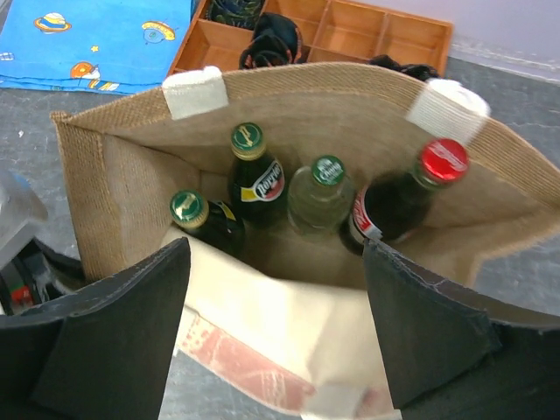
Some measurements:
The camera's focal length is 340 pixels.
Using a depth slice that isolates whichever of the red cap at pixel 444,157 and the Perrier bottle at pixel 257,181 is nearer, would the slice exclude the Perrier bottle at pixel 257,181?
Answer: yes
If the red cap at pixel 444,157 were moved to exactly where the Perrier bottle at pixel 257,181 is, would it look bigger in the photo?
Answer: no
Does moving the red cap at pixel 444,157 to the image centre require decreasing its x-coordinate?
Answer: yes
To spot the Coca-Cola bottle at pixel 391,207 near the beginning of an edge-to-edge sweep of the photo, should the sweep begin at the right or left edge?
Answer: right
If the red cap at pixel 444,157 slid sideways at a constant speed, which way, right or left, would get it out of the photo later?
Answer: left
Counting pixel columns from the left edge, does the Perrier bottle at pixel 257,181 sit in a lower-numbered column than the Coca-Cola bottle at pixel 391,207?
Answer: yes
